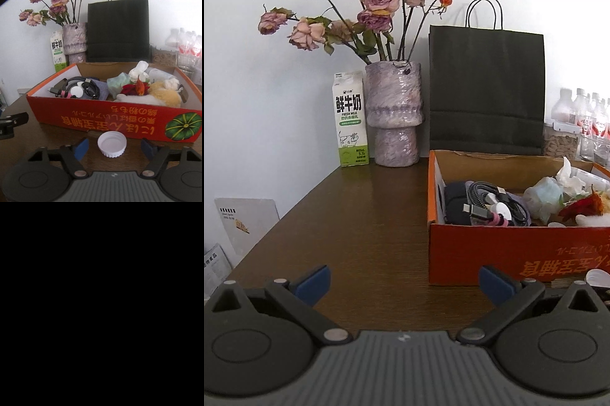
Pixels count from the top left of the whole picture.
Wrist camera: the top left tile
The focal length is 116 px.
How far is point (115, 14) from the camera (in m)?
0.330
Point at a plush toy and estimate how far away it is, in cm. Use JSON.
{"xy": [161, 95], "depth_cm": 18.1}
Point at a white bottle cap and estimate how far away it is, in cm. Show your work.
Location: (112, 146)
Edges: (97, 144), (126, 144)
Apparent size = 126 - 97 = 29 px
Real size ≈ 4.1 cm
Distance from the camera = focal length * real size / apparent size = 116 * 4.1 / 29 = 16.4 cm
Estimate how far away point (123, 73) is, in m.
0.266
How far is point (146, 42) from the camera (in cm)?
36.0
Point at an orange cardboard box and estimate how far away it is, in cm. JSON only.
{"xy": [114, 119], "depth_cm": 16.3}
